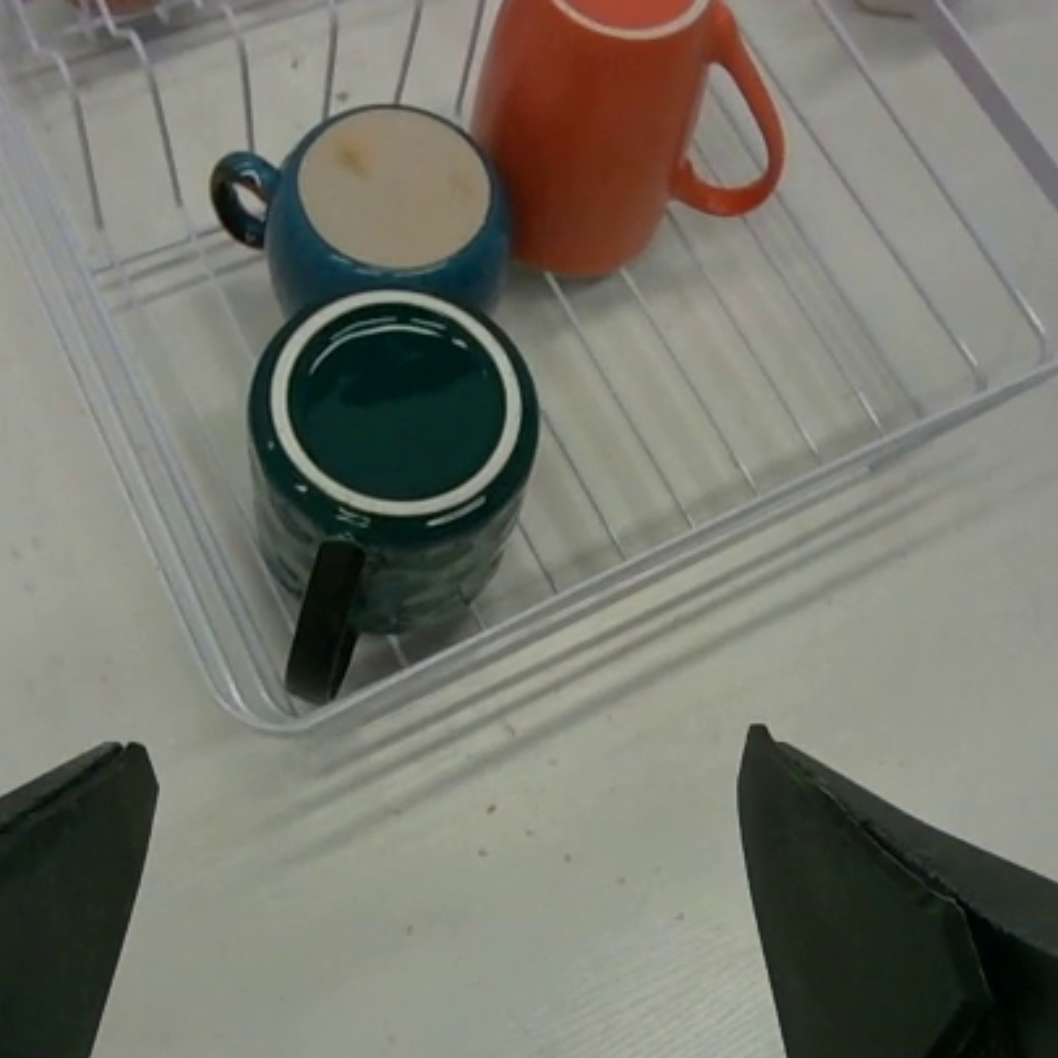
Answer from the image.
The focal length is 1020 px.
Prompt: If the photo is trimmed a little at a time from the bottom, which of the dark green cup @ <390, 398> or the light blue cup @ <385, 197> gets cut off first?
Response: the dark green cup

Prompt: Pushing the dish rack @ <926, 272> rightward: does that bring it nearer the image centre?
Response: no

